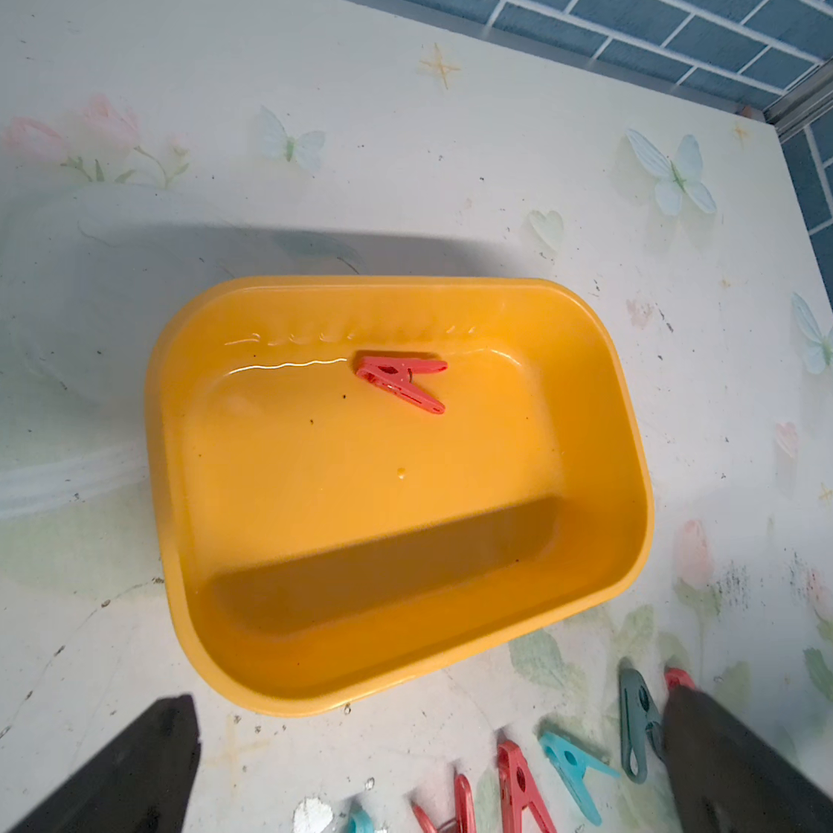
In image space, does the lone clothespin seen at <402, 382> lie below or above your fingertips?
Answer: Above.
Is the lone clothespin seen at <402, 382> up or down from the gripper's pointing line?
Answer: Down.
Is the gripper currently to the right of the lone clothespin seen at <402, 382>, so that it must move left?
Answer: Yes.
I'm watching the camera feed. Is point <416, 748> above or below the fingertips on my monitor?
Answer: Below.
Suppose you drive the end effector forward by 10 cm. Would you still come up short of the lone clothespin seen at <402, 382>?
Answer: Yes.
